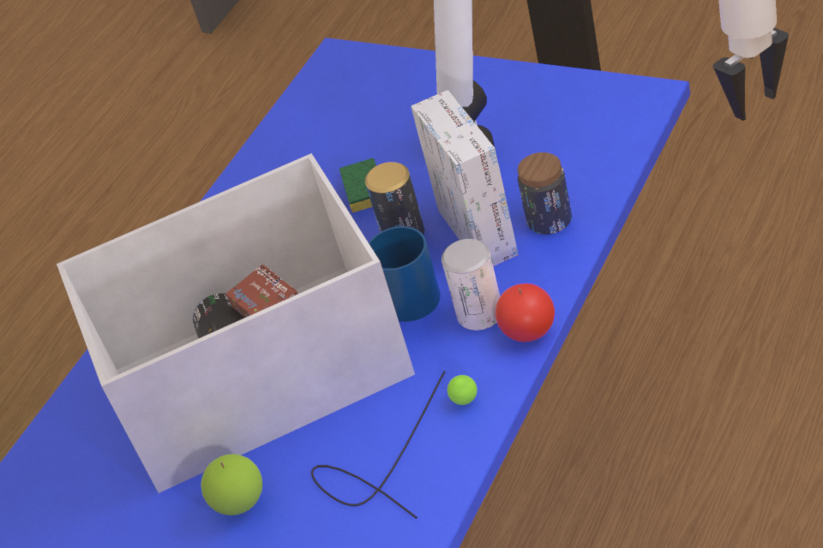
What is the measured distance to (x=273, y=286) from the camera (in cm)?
206.8

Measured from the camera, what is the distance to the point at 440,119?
2112mm

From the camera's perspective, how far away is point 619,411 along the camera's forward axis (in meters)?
3.111

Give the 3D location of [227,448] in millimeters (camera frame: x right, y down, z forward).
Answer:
(-245, 233, 2005)

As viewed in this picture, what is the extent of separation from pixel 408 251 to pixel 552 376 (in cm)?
113.4

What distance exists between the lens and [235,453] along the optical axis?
2.017 m

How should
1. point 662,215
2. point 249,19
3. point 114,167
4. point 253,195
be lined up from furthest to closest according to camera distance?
point 249,19, point 114,167, point 662,215, point 253,195

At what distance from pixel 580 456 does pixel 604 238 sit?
97.4 centimetres

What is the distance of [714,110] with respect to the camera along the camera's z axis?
3720 mm

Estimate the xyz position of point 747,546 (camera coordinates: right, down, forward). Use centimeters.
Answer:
(63.0, 51.2, 281.9)

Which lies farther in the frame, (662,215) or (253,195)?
(662,215)

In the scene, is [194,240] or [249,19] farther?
[249,19]

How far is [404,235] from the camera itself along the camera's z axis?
6.997 feet

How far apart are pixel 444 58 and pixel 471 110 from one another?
0.113m

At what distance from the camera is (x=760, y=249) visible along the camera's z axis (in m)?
3.354

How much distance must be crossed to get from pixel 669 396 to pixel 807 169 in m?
0.746

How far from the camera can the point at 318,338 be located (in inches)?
76.77
